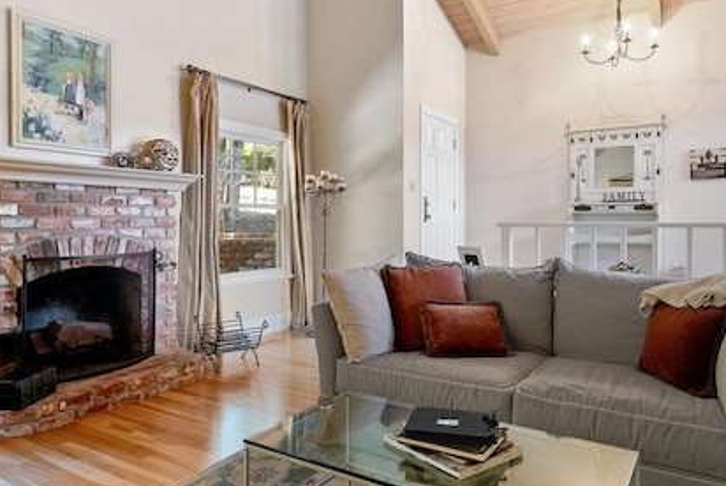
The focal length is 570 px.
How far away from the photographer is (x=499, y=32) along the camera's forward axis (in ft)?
21.6

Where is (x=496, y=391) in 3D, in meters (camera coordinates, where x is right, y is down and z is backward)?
(0.54, 0.60, -2.32)

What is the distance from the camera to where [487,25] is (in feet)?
20.6

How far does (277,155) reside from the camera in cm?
547

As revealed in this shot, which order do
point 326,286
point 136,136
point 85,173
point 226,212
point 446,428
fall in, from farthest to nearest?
point 226,212, point 136,136, point 85,173, point 326,286, point 446,428

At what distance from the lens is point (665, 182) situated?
236 inches

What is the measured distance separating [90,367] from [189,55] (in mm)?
2524

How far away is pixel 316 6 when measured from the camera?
578 cm

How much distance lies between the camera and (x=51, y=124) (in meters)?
3.61

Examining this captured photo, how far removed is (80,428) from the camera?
9.72 ft

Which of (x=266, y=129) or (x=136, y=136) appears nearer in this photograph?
(x=136, y=136)

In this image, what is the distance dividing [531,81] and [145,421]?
17.9ft

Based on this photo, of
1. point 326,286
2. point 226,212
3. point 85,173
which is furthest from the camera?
point 226,212

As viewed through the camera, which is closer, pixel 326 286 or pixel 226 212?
pixel 326 286

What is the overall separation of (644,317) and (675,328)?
0.30m

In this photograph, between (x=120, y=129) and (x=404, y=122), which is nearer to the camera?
(x=120, y=129)

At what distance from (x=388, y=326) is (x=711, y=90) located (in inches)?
192

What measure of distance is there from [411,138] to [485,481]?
4.33m

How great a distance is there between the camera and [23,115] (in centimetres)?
346

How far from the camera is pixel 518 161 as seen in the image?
21.9 ft

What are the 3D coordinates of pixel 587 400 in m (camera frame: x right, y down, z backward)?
(0.83, 0.58, -2.13)

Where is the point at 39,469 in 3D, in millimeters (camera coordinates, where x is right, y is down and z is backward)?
(-1428, 998, -2478)

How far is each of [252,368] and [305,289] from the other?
4.97 ft
